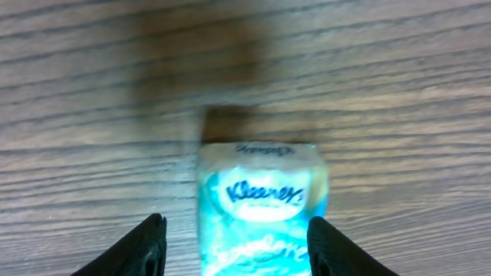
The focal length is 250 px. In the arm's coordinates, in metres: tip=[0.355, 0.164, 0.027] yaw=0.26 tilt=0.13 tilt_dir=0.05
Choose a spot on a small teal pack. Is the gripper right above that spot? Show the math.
Small teal pack: at (263, 184)
Spot straight below the gripper: (241, 221)
Error right in the image: about 0.009 m
Error up in the image: about 0.015 m
Image right, in the arm's axes = (cos(yaw), sin(yaw)) = (cos(0.26), sin(0.26)) = (0.966, 0.257)
Image up, in the arm's axes = (-sin(yaw), cos(yaw)) = (-0.257, 0.966)
Move = error right * image right + error up * image up = 0.009 * (0.966, 0.257) + 0.015 * (-0.257, 0.966) = (0.005, 0.017) m
Target = tip + move = (0.355, 0.164) + (0.005, 0.017) = (0.360, 0.181) m
Distance to move = sqrt(0.005^2 + 0.017^2) = 0.018 m
Lined up (within 0.02 m)? 0.018 < 0.02, so yes
